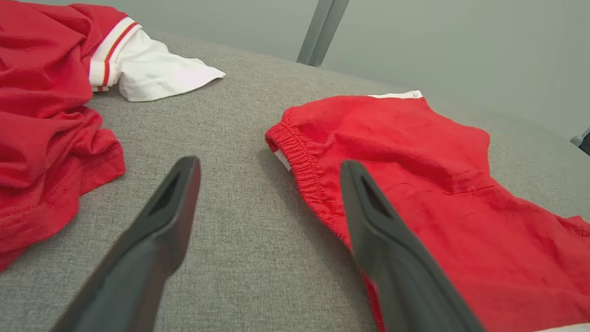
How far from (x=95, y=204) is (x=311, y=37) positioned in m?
0.673

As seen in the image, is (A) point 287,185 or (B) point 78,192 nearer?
(B) point 78,192

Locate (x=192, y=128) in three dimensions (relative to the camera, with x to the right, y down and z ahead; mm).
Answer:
(-82, -29, 271)

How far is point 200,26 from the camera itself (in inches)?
27.60

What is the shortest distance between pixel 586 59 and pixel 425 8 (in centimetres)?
51.3

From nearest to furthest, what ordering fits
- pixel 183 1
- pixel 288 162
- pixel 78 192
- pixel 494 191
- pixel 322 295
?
pixel 78 192 < pixel 322 295 < pixel 288 162 < pixel 494 191 < pixel 183 1

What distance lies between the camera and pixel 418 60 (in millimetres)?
877

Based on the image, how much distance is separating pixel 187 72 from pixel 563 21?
0.973m

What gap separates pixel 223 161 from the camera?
0.257m

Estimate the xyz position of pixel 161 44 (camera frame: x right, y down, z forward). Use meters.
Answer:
(-0.139, -0.127, 0.349)

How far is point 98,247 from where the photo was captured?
0.179 metres

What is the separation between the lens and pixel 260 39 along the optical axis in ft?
2.452

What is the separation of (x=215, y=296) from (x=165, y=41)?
310 mm

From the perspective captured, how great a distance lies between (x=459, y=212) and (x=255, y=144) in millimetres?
177

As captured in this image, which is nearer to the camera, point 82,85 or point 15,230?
point 15,230

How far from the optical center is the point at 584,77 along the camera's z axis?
1004mm

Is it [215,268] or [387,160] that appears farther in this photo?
[387,160]

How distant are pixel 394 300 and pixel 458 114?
1.710 ft

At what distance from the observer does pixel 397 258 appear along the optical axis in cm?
7.4

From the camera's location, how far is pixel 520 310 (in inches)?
9.22

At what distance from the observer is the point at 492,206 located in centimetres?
33.2

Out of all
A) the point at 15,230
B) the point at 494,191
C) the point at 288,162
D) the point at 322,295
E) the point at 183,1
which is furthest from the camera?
the point at 183,1

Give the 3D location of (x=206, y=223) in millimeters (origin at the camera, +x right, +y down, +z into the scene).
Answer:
(-55, 36, 214)
